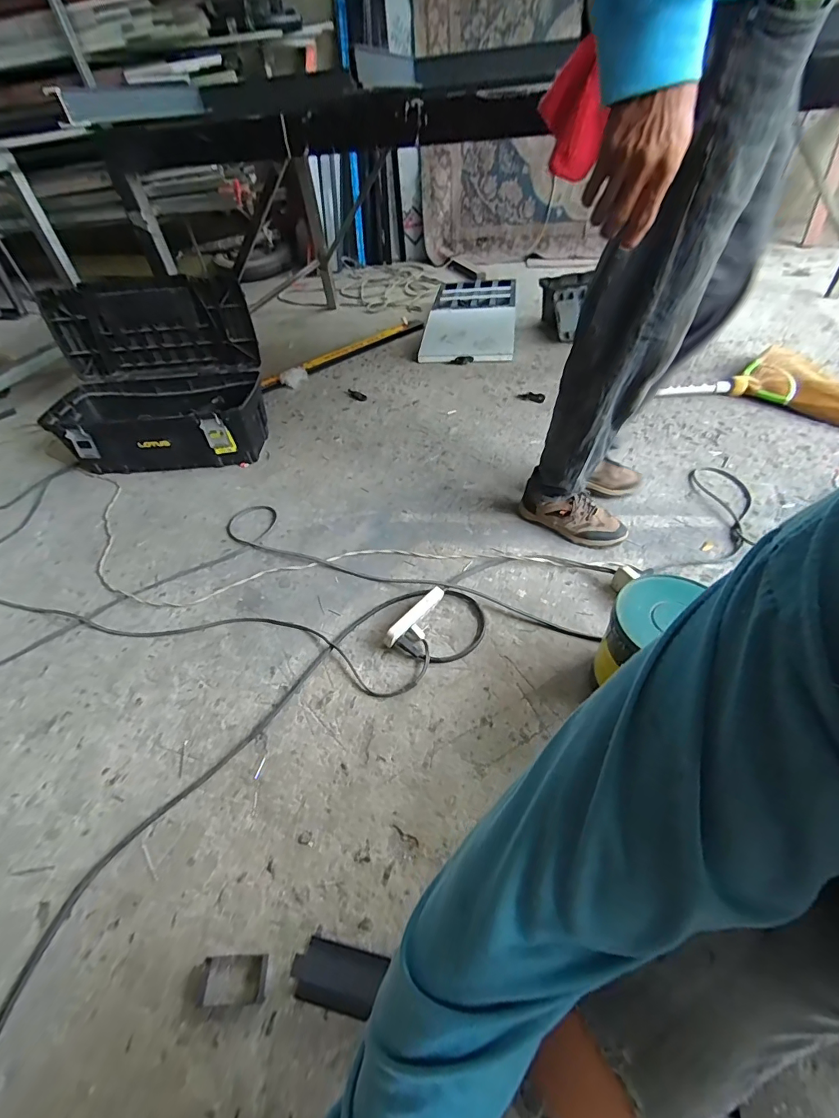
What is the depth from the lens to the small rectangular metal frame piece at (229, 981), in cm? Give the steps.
Edge pixels: (203, 981), (266, 981)
Actual size across the line of sight ~ 7.8 cm
Apparent size = 266 - 203 = 63 px
Focal length ~ 440 px
Depth = focal length * actual size / apparent size = 440 * 7.8 / 63 = 54.5 cm
